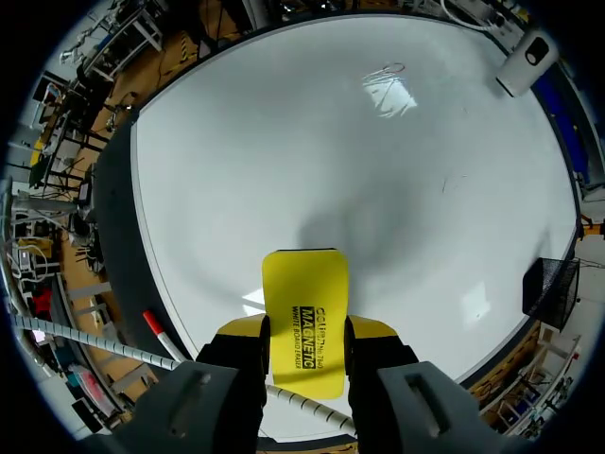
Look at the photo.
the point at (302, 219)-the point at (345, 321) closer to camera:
the point at (345, 321)
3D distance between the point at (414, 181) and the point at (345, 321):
0.145 m
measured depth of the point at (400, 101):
0.171 m
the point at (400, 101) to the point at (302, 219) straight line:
0.173 m
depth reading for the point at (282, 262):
0.107 m
